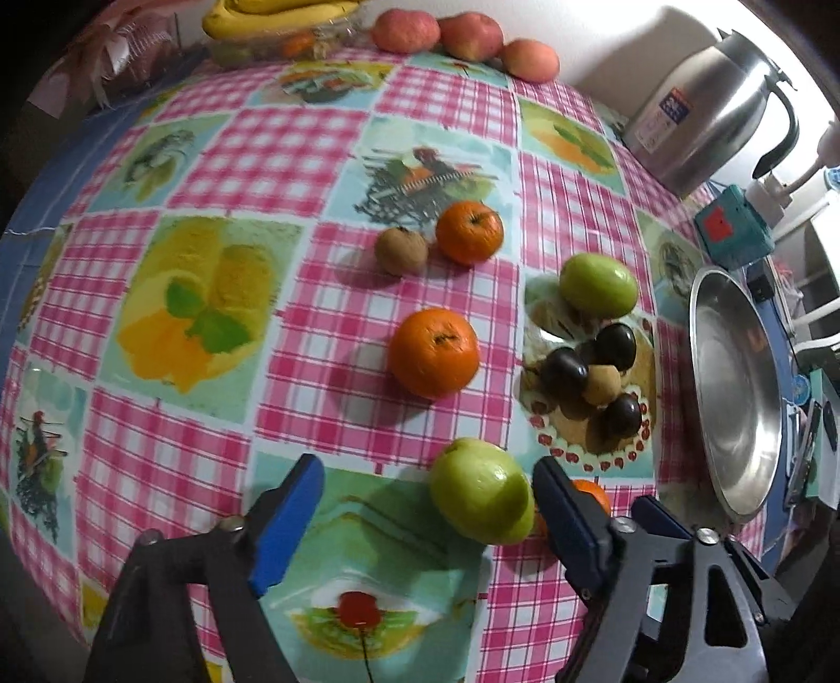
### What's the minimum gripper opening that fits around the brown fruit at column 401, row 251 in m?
Approx. 0.028 meters.

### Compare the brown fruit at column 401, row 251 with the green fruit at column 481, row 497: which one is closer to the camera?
The green fruit.

